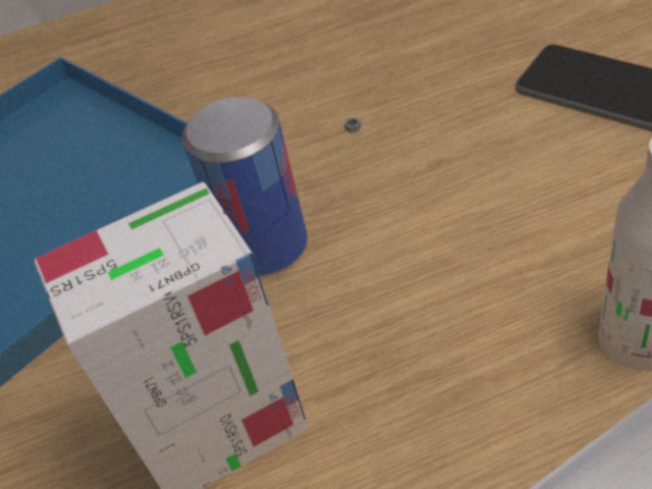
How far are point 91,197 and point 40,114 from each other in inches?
5.76

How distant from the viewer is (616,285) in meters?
0.480

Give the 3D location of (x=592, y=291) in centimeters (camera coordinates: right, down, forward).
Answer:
(18.5, 3.3, 56.5)

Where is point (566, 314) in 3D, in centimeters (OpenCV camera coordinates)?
(16.4, 4.8, 55.5)

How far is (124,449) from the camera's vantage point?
53.8 cm

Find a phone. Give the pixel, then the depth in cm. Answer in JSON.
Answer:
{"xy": [614, 89], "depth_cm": 69.5}

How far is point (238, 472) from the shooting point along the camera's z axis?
1.687 ft

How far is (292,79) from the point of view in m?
0.786

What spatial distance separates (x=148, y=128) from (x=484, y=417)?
420 mm

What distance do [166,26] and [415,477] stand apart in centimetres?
58.3

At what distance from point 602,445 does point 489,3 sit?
1.650 ft

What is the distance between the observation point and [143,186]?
70.8cm

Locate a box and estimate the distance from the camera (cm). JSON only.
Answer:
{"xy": [177, 337], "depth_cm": 41.7}

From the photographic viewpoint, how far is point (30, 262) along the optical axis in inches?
26.22

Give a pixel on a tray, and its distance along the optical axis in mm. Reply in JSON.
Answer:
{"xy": [29, 206], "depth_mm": 713}

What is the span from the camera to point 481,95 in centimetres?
72.9

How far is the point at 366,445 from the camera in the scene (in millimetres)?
512
